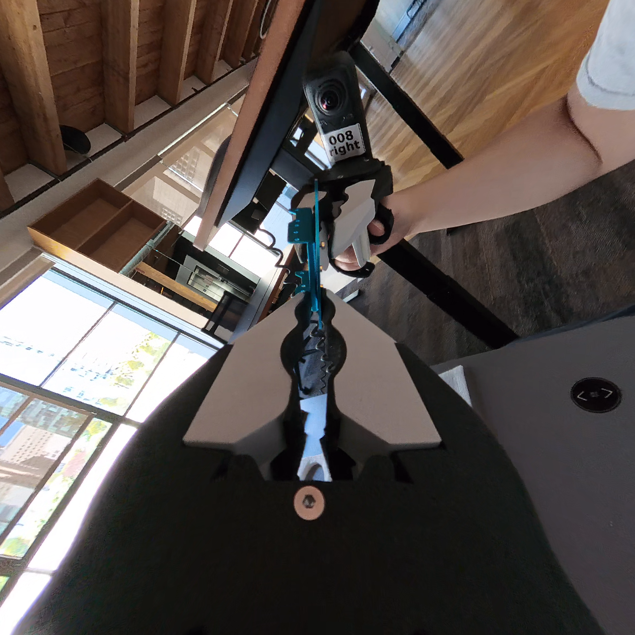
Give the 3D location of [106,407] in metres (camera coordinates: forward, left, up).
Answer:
(2.882, 2.281, -0.979)

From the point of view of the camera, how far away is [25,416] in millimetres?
2511

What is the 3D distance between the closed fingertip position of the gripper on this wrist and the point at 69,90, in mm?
4647

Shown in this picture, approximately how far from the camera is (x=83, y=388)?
9.268 ft

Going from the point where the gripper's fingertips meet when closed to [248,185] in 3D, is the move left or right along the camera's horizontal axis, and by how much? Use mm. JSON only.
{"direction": "left", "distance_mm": 167}

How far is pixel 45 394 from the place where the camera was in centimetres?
261.6

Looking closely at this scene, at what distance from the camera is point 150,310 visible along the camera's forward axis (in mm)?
3304

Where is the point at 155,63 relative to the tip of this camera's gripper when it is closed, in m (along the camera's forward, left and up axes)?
(3.814, 2.410, 3.765)

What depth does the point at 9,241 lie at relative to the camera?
2.660 meters

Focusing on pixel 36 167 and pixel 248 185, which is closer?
pixel 248 185

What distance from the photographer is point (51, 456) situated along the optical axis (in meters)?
2.519

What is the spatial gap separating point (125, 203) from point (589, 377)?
14.053ft

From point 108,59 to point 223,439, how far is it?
16.216 feet

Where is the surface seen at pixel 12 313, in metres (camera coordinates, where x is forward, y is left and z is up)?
(2.687, 3.074, 0.045)

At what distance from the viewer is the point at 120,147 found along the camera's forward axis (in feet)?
12.014

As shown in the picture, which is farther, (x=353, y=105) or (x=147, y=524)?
(x=353, y=105)

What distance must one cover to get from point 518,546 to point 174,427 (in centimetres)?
7.6

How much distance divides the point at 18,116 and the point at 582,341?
4400 millimetres

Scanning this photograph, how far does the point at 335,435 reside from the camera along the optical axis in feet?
0.242

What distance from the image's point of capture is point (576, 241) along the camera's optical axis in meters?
1.065

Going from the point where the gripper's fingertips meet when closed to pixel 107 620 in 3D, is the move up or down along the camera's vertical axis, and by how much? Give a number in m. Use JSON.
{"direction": "down", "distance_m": 0.058}

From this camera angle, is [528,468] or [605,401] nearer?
[605,401]

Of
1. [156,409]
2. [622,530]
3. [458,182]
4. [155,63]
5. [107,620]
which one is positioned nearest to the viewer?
[107,620]

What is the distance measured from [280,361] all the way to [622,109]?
39.6 cm

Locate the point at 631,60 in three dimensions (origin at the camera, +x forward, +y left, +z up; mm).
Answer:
(226, -266, 218)

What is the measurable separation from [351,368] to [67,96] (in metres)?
4.706

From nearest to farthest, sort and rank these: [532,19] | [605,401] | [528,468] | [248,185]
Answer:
[605,401] < [528,468] < [248,185] < [532,19]
